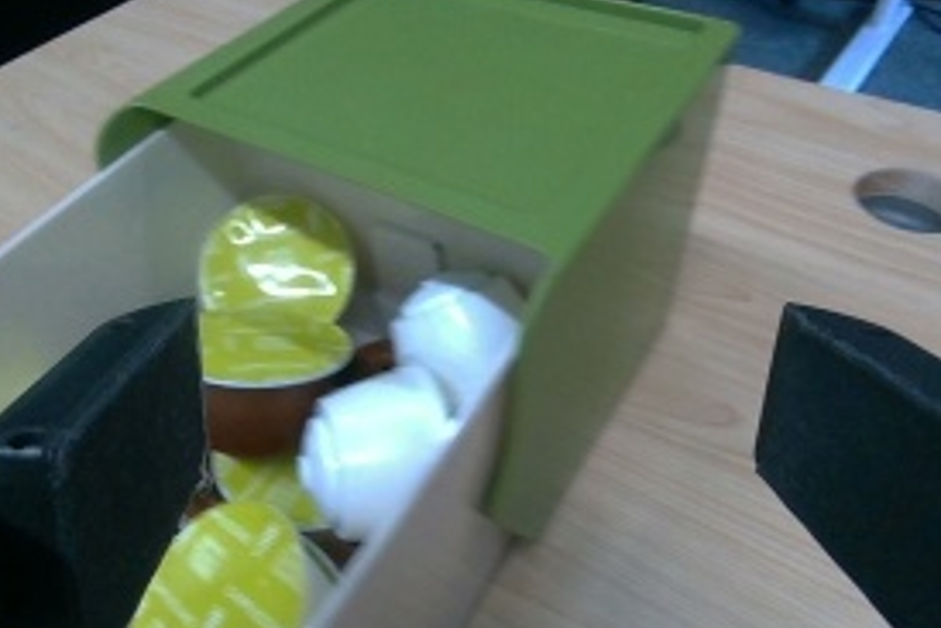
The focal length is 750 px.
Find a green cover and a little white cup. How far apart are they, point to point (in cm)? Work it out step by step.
Green cover: pixel (482, 94), depth ≈ 21.2 cm
Little white cup: pixel (379, 427), depth ≈ 18.5 cm
Gap in the image plane ≈ 9.5 cm
Depth gap = 21.2 − 18.5 = 2.7 cm
Straight-line distance = √(gap in the image plane² + depth gap²) = √(9.5² + 2.7²) = 9.9 cm
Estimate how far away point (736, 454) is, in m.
0.27
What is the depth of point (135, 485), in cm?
7.5
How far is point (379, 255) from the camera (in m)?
0.25
